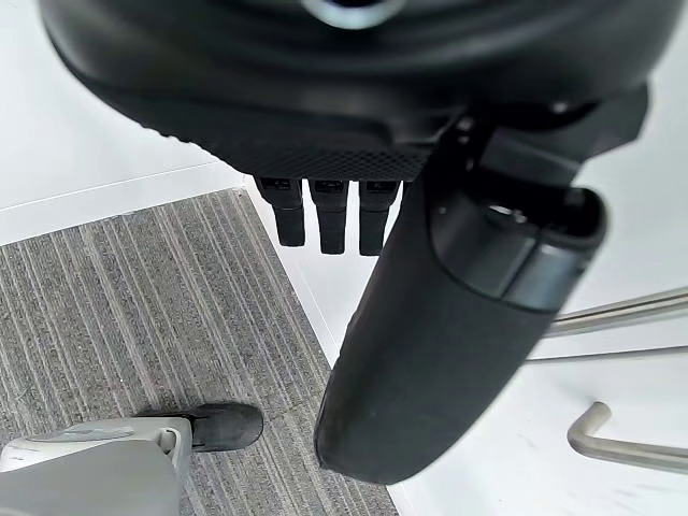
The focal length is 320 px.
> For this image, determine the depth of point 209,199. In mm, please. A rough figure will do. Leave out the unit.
612
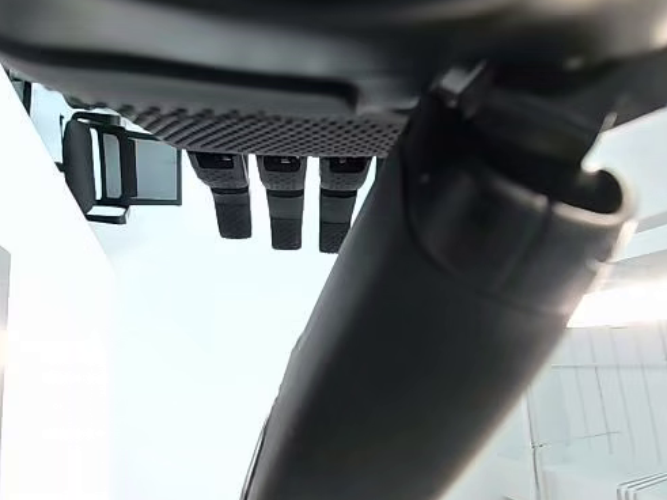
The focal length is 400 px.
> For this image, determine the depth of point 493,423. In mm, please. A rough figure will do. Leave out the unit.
61
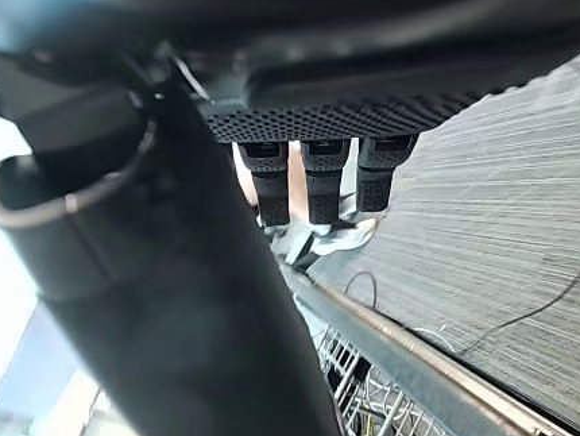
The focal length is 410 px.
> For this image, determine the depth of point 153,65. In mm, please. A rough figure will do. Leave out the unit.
53
